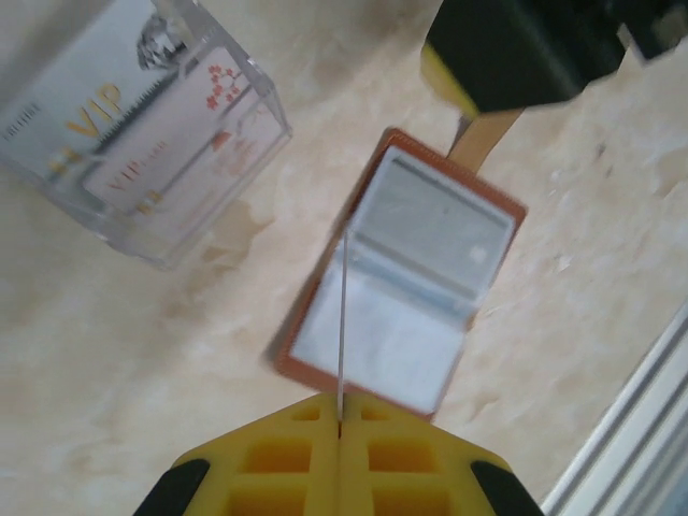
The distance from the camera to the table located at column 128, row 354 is 228 millimeters.
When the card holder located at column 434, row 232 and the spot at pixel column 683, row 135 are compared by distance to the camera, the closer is the card holder located at column 434, row 232.
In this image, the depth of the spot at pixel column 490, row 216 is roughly 264 millimeters.
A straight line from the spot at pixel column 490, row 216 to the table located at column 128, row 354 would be 226 millimeters long.
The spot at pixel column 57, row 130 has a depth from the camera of 173 millimeters.
